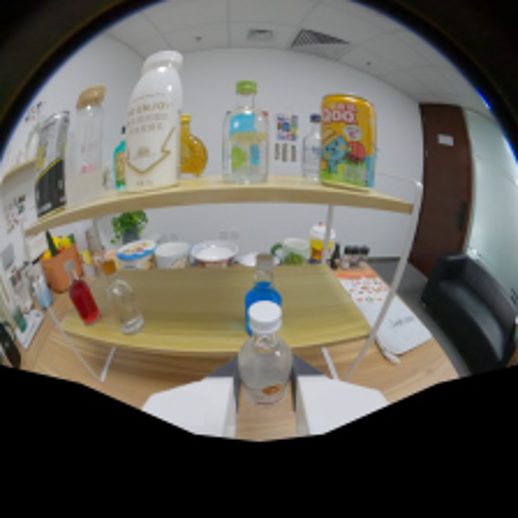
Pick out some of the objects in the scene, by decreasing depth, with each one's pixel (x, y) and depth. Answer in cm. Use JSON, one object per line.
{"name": "green potted plant", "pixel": [128, 227], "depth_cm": 118.9}
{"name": "white bowl", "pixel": [250, 260], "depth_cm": 67.0}
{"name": "white bowl", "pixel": [209, 253], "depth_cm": 64.5}
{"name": "yellow glass bottle", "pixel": [193, 151], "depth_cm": 22.5}
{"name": "empty clear glass bottle", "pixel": [313, 142], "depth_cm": 22.4}
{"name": "blue liquid bottle", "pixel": [262, 290], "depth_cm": 20.6}
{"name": "empty clear glass bottle", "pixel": [121, 304], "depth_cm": 19.2}
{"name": "clear bottle with green cap", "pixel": [248, 128], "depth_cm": 13.1}
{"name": "yellow drink can", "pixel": [348, 121], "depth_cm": 12.6}

